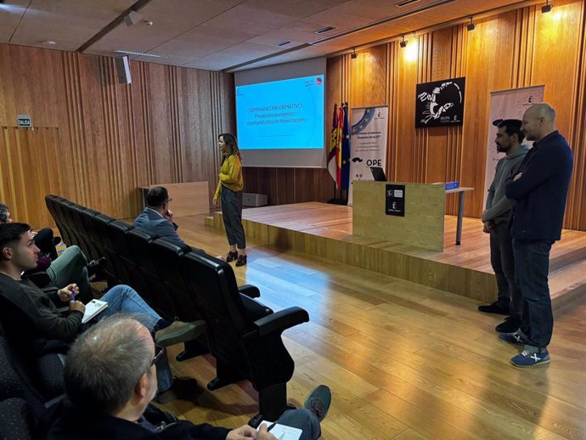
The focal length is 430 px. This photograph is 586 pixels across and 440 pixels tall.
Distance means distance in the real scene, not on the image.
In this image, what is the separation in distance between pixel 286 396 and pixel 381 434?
1.73 feet

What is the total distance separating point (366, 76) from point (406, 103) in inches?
38.2

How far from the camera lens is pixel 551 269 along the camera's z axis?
166 inches

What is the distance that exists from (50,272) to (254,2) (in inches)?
151

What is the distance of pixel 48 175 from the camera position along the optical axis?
25.0ft

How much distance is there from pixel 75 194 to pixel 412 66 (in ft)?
20.9

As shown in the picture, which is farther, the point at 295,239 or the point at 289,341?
the point at 295,239

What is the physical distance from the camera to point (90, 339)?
1.05 meters

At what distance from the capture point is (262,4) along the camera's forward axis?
5.23 meters

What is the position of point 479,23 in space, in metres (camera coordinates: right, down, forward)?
(2.63, -2.77, 6.05)

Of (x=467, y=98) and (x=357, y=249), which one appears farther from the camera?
(x=467, y=98)

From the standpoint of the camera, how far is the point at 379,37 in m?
6.85

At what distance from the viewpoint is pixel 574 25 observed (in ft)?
17.0

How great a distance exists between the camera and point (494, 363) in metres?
2.79

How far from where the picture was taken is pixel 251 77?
9250 mm

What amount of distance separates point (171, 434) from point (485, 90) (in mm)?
6295

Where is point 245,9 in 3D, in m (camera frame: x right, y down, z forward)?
(-0.61, -2.65, 5.42)

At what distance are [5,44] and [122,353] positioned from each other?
26.1 ft

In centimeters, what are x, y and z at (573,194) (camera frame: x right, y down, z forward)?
(355, -33, 544)

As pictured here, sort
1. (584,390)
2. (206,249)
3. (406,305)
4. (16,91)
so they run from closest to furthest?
(584,390)
(406,305)
(206,249)
(16,91)

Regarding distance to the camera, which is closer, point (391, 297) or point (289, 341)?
point (289, 341)

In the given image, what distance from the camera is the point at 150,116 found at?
8781mm

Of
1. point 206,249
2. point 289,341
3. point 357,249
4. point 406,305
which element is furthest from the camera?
point 206,249
